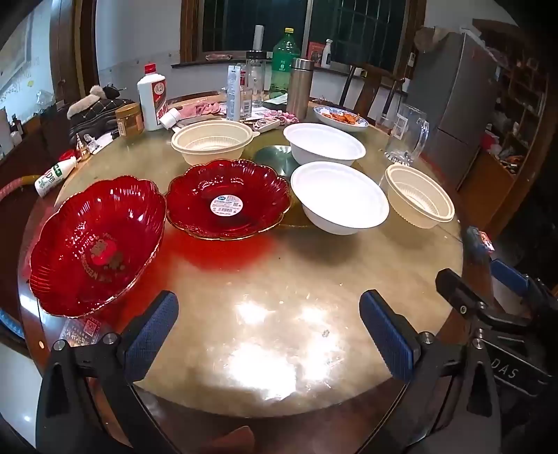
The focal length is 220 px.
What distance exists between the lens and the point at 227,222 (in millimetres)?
267

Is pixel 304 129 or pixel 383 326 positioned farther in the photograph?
pixel 304 129

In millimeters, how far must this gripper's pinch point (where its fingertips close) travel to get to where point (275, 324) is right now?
113

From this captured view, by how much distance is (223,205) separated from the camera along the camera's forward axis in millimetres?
286

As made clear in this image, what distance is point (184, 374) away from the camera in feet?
0.56

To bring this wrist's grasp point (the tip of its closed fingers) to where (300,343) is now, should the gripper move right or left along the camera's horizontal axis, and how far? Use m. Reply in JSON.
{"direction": "right", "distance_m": 0.034}

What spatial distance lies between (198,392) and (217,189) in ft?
0.86

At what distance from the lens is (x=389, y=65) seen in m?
1.31

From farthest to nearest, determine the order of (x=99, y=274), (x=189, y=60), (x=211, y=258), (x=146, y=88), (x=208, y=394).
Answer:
(x=189, y=60) > (x=146, y=88) > (x=211, y=258) > (x=99, y=274) > (x=208, y=394)

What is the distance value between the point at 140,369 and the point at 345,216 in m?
0.28

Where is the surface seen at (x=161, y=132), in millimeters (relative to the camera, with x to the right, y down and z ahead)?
(-306, -274, 514)

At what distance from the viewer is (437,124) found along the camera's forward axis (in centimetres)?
102.0

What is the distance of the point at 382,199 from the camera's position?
264 mm

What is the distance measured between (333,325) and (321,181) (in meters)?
0.20

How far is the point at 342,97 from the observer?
1327mm

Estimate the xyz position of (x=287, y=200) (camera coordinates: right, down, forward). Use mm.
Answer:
(23, -35, 265)

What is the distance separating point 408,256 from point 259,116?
1.739 feet

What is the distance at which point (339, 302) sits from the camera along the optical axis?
0.24 meters

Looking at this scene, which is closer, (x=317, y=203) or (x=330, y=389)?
(x=330, y=389)

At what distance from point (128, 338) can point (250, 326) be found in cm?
17.1

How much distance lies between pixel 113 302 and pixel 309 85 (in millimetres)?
657

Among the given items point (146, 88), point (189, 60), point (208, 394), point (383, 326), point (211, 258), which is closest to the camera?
point (383, 326)

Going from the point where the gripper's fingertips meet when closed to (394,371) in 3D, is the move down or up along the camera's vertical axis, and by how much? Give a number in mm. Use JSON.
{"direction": "down", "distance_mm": 24}

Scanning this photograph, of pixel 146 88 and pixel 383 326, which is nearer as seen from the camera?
pixel 383 326

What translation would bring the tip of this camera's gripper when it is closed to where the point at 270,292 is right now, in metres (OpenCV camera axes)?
(0.002, 0.040, 0.115)

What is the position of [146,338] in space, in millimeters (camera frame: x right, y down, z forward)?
(-50, 45, 69)

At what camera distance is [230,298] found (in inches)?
9.27
